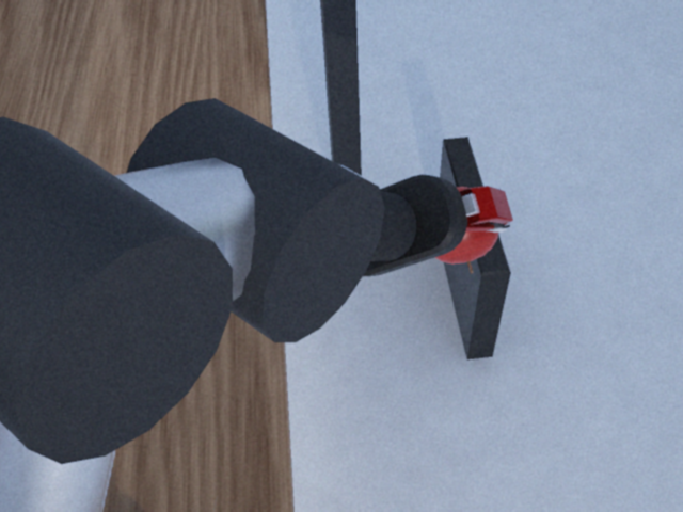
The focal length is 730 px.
**For this image, is the camera closer to pixel 486,258 or not, when compared with pixel 349,284? Reply YES or NO.**
NO.

**What depth does the camera see pixel 220,142 at, in mm? Number only.**
337

**In this picture, how far from the camera is pixel 450,281, in mm? Number only.**
1439

**Measure how far pixel 220,142 and pixel 377,175 are from each other. (in mm) Number only.**
1360

**If you stretched a string from pixel 377,69 straight to pixel 450,281, how long would it be, in mm? Number only.**
753

**Pixel 349,284 is how far from pixel 386,189, in mm? Number only.**
130

**Is it more than 620 mm from the camera to pixel 386,189? Reply YES or NO.**
NO.

